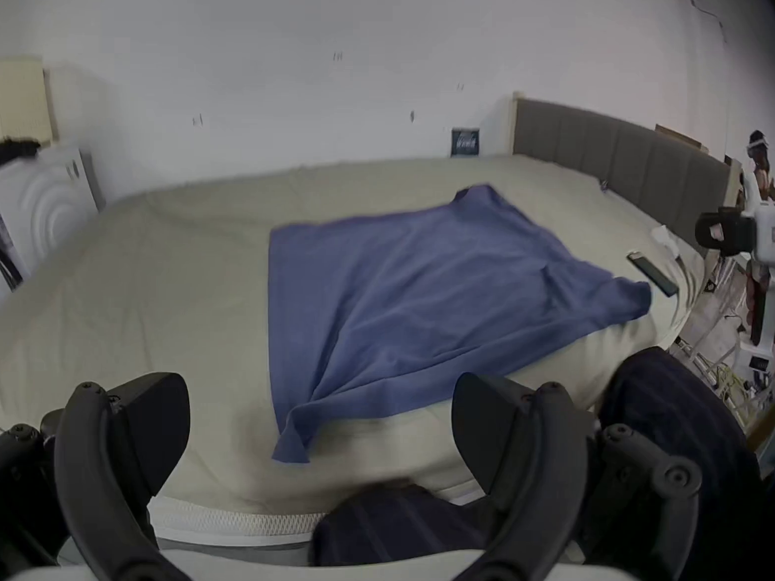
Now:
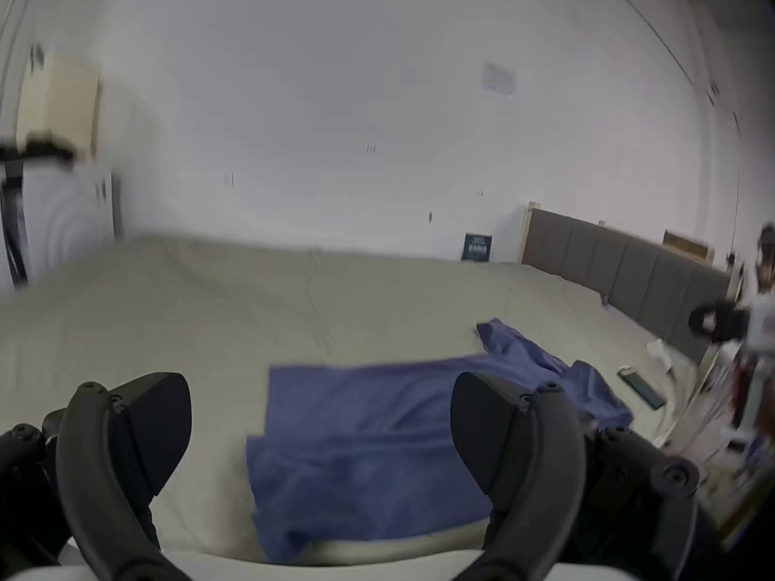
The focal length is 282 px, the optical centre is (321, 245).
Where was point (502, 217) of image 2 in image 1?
[487, 109]
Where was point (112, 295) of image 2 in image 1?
[105, 264]
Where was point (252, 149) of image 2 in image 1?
[214, 82]
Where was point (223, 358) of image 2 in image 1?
[225, 290]
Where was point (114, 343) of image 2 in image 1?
[115, 308]
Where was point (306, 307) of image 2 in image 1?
[301, 223]
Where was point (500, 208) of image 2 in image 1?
[483, 100]
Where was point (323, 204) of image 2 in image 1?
[298, 120]
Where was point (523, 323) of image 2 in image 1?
[525, 209]
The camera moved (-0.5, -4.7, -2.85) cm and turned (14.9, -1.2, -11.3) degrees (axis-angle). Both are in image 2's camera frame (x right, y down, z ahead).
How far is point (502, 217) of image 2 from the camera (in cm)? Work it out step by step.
Same point in image 1: (487, 109)
Lens distortion: too large to triangulate
Estimated depth ≈ 132.9 cm
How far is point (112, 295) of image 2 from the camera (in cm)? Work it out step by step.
Same point in image 1: (105, 264)
Lens distortion: too large to triangulate
Estimated depth ≈ 72.3 cm
